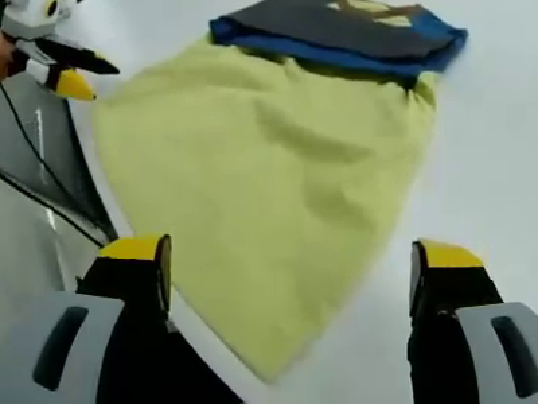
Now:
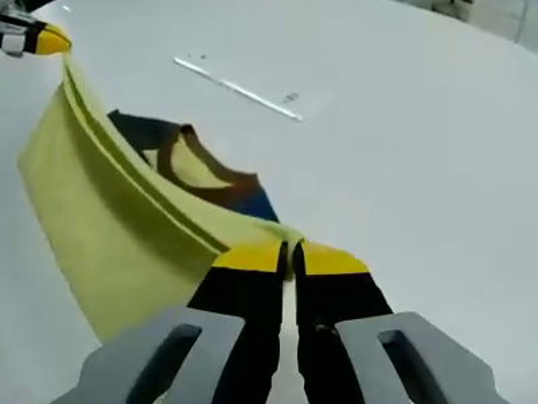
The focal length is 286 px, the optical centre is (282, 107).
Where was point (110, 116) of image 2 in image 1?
out of view
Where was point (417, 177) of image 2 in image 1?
[514, 12]
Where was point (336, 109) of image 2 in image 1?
out of view
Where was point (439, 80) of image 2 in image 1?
out of view
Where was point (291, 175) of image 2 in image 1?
[444, 6]
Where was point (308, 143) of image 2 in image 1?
out of view
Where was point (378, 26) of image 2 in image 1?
out of view
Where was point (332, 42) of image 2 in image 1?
out of view
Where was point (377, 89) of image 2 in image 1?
out of view
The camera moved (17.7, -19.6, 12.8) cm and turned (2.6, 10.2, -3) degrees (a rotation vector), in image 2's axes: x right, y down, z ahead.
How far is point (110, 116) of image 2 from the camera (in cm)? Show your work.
Match in image 1: out of view, so can't triangulate
Depth ≈ 36.2 cm
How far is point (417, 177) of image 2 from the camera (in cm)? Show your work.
Match in image 1: (514, 12)
Lens distortion: too large to triangulate
Depth ≈ 27.5 cm
